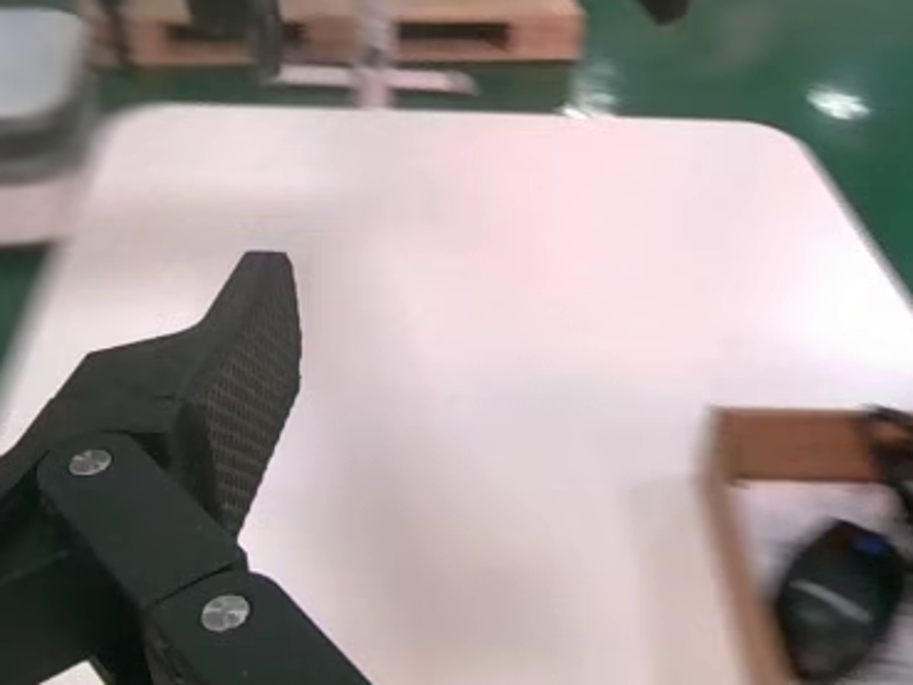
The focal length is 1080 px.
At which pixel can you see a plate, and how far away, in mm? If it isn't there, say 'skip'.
skip

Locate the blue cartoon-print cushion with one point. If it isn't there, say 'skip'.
skip

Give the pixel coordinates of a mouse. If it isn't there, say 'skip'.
(835, 597)

